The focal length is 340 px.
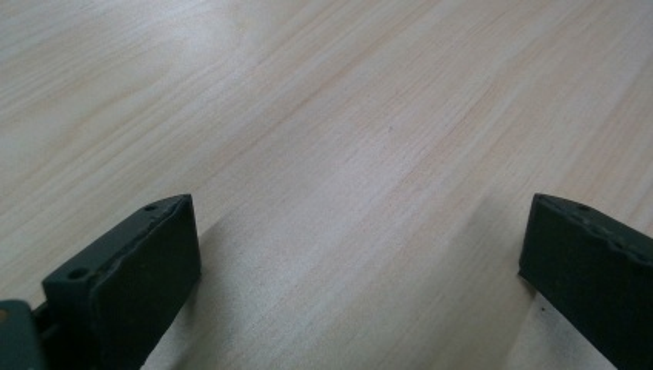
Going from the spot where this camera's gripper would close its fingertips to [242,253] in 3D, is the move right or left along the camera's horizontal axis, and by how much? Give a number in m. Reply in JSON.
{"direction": "left", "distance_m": 0.035}

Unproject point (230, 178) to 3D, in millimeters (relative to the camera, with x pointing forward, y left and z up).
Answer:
(113, 33, 2)

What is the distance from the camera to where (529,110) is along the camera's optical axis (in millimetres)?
126

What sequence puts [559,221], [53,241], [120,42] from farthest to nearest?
[120,42] > [53,241] > [559,221]

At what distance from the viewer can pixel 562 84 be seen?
0.132m

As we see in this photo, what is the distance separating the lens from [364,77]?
13.3 centimetres

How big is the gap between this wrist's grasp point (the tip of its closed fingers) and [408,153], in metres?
0.027

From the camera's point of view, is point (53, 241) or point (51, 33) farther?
point (51, 33)

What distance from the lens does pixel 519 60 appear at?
0.450 ft

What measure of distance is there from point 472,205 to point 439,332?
0.041 m

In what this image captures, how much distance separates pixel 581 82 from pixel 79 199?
0.190m

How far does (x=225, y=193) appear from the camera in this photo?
11.1 centimetres

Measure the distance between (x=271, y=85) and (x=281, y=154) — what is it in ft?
0.106

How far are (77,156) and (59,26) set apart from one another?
2.85 inches

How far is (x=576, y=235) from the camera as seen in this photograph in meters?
0.068

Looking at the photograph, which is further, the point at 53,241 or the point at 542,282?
the point at 53,241

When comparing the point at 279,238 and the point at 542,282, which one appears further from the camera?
the point at 279,238

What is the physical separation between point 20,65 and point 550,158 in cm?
20.7

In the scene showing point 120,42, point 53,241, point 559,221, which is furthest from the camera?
point 120,42

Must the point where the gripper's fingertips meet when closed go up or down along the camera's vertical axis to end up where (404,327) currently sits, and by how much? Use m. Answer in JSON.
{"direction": "down", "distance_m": 0.032}

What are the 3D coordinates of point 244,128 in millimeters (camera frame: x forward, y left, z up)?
(122, 30, 21)

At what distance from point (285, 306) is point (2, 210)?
0.097 metres

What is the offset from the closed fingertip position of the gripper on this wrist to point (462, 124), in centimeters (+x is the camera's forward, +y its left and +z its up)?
(1.0, -4.1, 3.0)

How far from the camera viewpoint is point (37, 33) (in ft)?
0.470

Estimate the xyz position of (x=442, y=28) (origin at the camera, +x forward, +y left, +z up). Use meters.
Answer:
(0.146, -0.051, 0.069)

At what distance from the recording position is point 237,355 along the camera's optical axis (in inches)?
3.51

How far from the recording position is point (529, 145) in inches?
4.69
